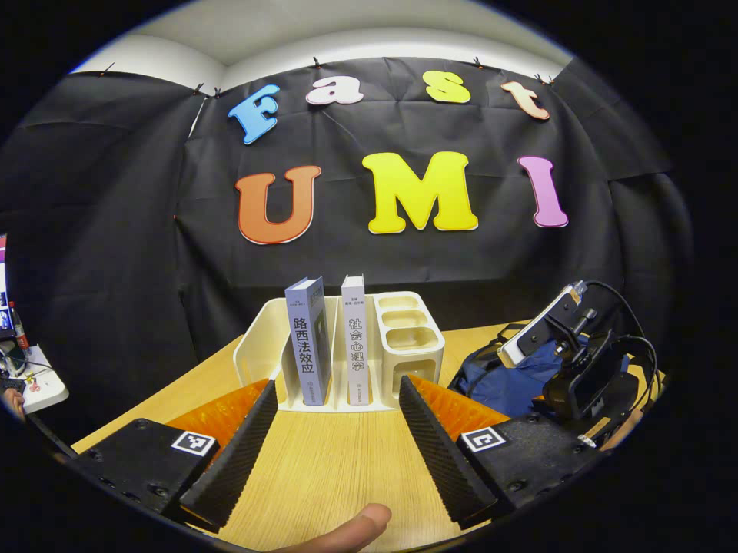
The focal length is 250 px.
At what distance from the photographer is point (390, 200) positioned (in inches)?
27.96

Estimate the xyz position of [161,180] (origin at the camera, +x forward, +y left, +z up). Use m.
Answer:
(0.599, 0.763, 0.429)

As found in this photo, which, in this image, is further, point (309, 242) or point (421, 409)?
point (309, 242)

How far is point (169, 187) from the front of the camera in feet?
2.10

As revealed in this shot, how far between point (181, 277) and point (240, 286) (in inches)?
10.26

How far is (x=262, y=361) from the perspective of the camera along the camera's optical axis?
41.5cm

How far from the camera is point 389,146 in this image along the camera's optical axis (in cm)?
69.1

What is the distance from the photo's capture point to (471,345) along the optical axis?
59.7cm

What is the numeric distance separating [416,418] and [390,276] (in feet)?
2.04

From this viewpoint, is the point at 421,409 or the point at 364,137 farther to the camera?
the point at 364,137

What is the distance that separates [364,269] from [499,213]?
1.573 ft

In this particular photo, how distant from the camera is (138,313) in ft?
1.71

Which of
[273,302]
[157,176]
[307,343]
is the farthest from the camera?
[157,176]

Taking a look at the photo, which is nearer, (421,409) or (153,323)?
(421,409)

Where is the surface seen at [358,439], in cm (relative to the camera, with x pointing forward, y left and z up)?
(27.8, 0.5, -26.7)

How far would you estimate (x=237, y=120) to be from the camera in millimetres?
698

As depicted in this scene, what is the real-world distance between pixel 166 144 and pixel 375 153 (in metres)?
0.85

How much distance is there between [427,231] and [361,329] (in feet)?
1.55

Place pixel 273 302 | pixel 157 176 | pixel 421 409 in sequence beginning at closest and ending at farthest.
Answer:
pixel 421 409 → pixel 273 302 → pixel 157 176

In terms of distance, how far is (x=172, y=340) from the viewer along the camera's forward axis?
0.64 meters

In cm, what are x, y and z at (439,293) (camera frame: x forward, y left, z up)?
(71.7, -21.5, -5.6)

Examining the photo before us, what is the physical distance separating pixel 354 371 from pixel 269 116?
102.9cm

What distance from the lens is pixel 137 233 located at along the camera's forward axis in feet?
1.74
